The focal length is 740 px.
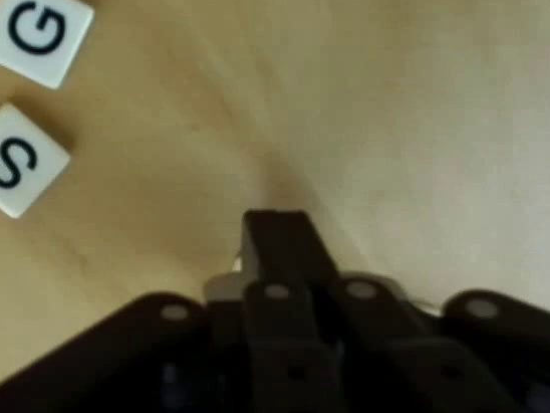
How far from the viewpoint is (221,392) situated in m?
0.126

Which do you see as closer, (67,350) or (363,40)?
(67,350)

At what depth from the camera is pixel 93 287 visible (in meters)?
0.169

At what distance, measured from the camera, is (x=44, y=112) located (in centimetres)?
15.3

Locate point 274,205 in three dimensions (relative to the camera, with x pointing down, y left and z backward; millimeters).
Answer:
(0, 1, -178)

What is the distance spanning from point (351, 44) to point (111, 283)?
7.8 cm

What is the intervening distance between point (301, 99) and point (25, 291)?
0.254 feet

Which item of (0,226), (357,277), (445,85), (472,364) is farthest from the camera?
(445,85)

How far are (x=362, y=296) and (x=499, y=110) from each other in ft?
0.265

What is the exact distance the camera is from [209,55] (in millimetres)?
161

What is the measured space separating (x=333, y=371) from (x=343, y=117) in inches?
3.40

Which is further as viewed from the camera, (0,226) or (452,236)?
(452,236)

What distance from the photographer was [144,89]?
0.521 ft

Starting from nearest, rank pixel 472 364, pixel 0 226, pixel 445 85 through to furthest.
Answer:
pixel 472 364 → pixel 0 226 → pixel 445 85

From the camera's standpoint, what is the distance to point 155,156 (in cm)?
16.4

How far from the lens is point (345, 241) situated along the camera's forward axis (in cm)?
18.7

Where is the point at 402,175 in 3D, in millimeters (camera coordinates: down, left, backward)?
(-8, -30, -187)

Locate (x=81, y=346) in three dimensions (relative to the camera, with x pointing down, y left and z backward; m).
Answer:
(0.021, 0.029, -0.109)

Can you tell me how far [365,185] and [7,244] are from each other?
0.283ft

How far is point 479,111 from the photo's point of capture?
0.618 ft

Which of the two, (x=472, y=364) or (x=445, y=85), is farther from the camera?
(x=445, y=85)

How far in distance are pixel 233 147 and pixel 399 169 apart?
4.3cm

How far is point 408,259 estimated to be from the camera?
19.5 cm
